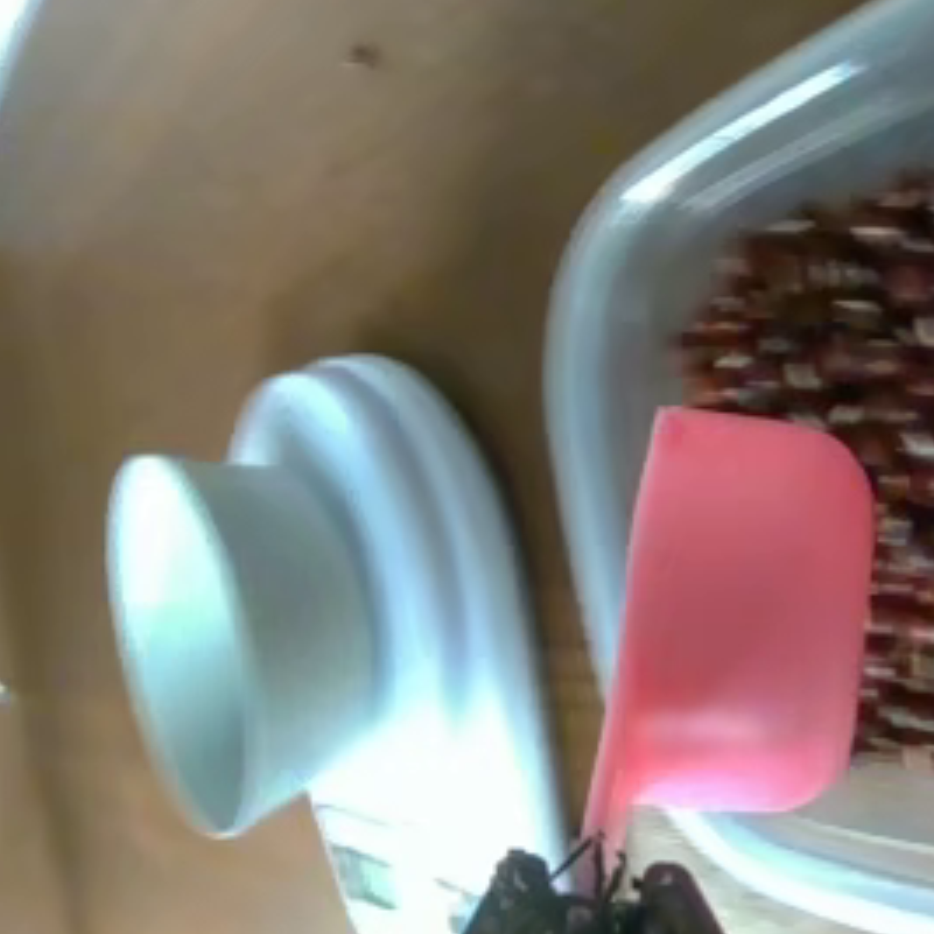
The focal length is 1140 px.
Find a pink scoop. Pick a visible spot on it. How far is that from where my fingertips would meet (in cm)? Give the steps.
Where the fingertips would meet: at (613, 918), depth ≈ 9.5 cm
Pink scoop: at (753, 508), depth ≈ 11.7 cm
Ahead = object depth - fingertip depth = 11.7 - 9.5 = 2.2 cm
Right of the fingertips ≈ 1.4 cm
Down from the fingertips ≈ -3.4 cm
Straight-line distance = √(ahead² + right² + down²) = √(2.2² + 1.4² + (-3.4)²) = 4.3 cm
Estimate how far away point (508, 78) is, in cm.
31.9
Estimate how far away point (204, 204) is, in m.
0.510
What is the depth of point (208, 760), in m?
0.383
